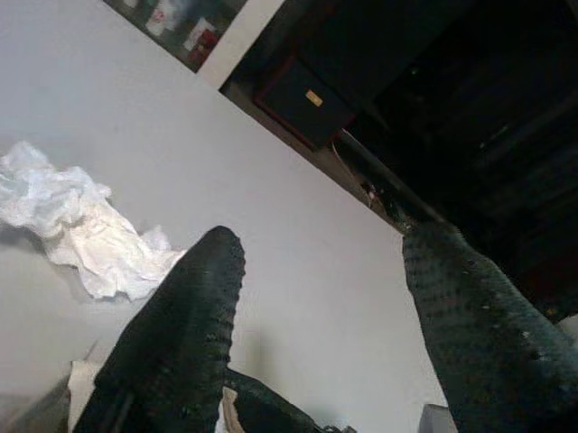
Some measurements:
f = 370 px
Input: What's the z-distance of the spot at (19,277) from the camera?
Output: 15 cm.
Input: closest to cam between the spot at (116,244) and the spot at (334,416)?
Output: The spot at (116,244).
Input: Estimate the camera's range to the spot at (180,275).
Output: 7 cm.
